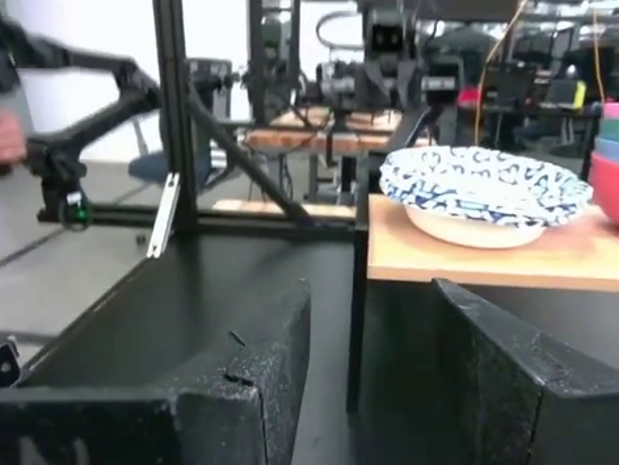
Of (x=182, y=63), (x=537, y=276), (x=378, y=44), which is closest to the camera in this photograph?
(x=537, y=276)

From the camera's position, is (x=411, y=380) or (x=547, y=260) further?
(x=411, y=380)

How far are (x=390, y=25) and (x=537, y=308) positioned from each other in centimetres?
45.0

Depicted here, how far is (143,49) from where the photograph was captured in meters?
3.607

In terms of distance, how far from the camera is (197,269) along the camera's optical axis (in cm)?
72.0

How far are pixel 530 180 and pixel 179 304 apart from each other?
48.2 cm

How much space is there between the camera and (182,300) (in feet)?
2.051

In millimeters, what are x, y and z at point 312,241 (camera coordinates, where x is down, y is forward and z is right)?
(16, 833, 8)

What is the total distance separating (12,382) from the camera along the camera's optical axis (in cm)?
40.2

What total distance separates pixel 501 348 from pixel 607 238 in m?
0.394

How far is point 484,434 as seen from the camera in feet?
0.249

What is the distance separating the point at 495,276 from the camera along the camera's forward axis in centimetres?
31.8

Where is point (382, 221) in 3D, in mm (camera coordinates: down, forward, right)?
(-11, 418, 73)

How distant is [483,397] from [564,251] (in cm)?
32.9

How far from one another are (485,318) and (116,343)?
0.535 metres

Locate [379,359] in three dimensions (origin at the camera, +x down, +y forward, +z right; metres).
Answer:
(0.149, 0.499, 0.084)

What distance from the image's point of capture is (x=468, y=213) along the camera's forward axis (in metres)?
0.334

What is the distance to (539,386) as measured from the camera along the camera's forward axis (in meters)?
0.058

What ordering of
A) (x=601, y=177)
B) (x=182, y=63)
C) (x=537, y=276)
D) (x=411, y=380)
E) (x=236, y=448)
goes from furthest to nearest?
1. (x=182, y=63)
2. (x=411, y=380)
3. (x=601, y=177)
4. (x=537, y=276)
5. (x=236, y=448)

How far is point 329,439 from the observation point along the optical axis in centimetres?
38.9

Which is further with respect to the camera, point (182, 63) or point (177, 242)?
point (177, 242)

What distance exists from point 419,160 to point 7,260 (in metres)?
3.073

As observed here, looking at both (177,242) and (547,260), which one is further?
(177,242)
